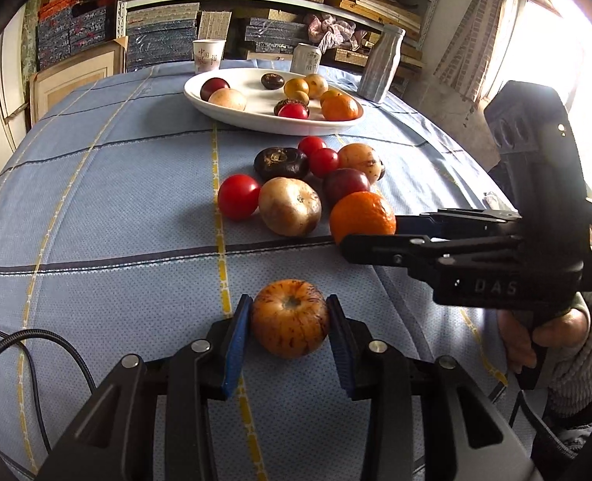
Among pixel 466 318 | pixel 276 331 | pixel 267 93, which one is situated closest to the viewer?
pixel 276 331

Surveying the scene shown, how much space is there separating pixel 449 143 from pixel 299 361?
525 millimetres

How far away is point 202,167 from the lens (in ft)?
0.642

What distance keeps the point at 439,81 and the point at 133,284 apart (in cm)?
185.3

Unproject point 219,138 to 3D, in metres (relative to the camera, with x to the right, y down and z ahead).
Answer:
(-0.082, -0.111, 0.231)

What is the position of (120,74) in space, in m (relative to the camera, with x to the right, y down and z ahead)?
(-0.447, -0.433, 0.371)

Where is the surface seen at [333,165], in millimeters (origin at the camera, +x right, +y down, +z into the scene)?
(31, -62, 189)

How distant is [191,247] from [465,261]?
15.2cm

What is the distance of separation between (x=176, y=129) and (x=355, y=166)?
0.664 ft

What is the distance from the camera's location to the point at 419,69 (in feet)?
3.991

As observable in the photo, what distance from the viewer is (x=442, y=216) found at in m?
0.155

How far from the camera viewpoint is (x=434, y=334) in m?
0.137

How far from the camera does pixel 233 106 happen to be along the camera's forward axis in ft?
0.757

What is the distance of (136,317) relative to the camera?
0.108 meters

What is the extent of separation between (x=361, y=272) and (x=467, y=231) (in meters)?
0.087

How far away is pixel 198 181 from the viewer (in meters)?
0.184

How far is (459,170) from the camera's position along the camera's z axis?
0.339m

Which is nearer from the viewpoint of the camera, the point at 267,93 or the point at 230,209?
the point at 230,209

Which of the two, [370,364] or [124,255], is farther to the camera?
[124,255]

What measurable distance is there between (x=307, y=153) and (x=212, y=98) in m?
0.135

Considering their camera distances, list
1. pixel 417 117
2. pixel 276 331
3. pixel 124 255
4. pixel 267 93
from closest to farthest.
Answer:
pixel 276 331, pixel 124 255, pixel 267 93, pixel 417 117

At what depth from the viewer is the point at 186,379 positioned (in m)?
0.057

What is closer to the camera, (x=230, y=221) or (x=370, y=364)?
(x=370, y=364)
